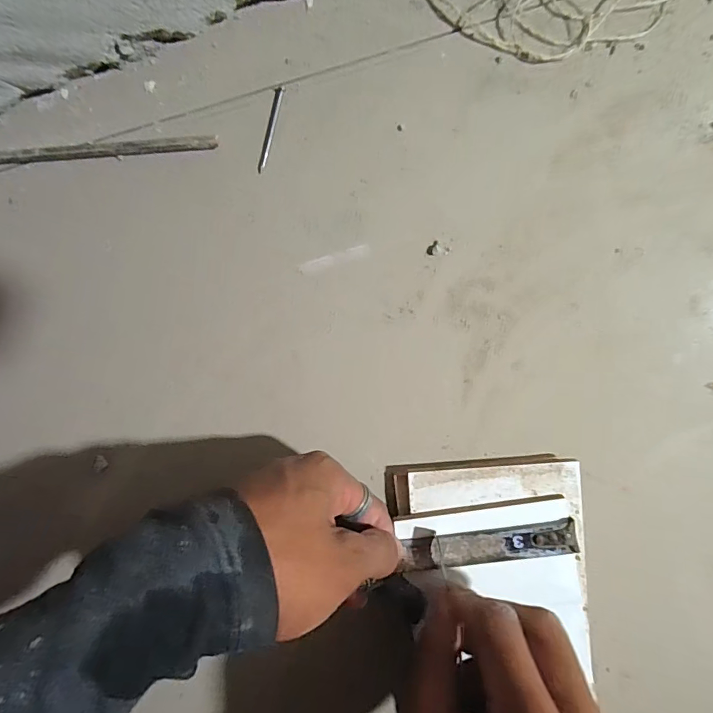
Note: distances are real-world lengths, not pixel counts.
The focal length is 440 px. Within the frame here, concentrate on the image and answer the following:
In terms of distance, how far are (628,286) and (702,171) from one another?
0.073 m

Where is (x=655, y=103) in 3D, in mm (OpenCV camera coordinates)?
(167, -141, 247)

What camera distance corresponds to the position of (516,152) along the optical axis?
0.837 feet

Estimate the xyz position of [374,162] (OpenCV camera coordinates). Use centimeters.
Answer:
(1.0, -11.4, 26.0)

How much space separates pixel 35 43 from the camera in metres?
0.228

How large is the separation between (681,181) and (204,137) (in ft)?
0.903

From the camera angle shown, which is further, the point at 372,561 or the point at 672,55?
the point at 672,55

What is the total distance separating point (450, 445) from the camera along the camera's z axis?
0.907 feet

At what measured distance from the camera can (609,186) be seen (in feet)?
0.827

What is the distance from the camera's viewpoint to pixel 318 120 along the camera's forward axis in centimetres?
26.0

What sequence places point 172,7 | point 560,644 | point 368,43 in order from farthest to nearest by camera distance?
point 368,43 → point 172,7 → point 560,644

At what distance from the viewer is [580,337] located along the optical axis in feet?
0.863

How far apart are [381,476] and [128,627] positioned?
163 millimetres

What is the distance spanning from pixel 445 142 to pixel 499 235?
63mm

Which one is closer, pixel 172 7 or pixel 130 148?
pixel 172 7

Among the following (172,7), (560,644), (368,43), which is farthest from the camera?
(368,43)

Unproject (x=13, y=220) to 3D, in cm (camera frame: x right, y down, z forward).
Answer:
(-21.8, -8.7, 28.2)

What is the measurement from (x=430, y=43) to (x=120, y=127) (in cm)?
19.1

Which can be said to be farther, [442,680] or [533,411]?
[533,411]

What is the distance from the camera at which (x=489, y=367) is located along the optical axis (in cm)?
26.9

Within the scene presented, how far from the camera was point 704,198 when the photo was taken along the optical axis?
0.250 meters

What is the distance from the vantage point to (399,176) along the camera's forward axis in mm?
260

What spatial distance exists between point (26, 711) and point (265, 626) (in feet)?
0.247
